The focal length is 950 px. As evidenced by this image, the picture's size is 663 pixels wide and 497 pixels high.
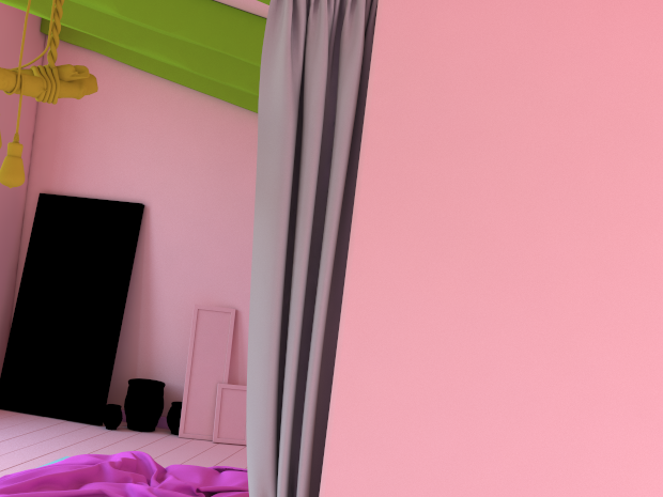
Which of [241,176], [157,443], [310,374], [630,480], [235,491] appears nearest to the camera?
[630,480]

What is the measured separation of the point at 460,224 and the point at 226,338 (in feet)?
21.4

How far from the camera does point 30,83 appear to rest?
3.69 meters

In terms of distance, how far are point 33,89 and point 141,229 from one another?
584 centimetres

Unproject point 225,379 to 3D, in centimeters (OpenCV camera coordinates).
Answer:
(-103, 127, 914)

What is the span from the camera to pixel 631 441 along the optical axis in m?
2.81

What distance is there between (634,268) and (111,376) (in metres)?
7.14

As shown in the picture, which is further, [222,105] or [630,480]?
[222,105]

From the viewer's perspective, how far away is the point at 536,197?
9.46ft

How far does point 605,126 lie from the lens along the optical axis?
112 inches

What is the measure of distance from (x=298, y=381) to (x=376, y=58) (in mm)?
1101

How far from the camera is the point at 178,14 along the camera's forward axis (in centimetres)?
559

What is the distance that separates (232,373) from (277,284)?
20.7 feet

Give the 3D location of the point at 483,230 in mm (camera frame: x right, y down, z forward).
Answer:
(461, -55, 2906)

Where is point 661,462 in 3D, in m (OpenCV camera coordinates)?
(0.95, 0.62, 2.79)

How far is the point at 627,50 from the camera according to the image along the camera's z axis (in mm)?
2848

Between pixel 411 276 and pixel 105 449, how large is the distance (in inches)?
231

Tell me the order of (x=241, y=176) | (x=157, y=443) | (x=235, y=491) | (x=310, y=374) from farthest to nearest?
(x=241, y=176) → (x=157, y=443) → (x=235, y=491) → (x=310, y=374)

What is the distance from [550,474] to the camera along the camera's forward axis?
285 centimetres

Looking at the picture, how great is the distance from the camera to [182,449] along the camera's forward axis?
8524 millimetres

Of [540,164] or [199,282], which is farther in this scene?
[199,282]

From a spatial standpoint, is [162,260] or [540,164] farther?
[162,260]

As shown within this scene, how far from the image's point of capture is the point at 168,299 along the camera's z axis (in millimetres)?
9416
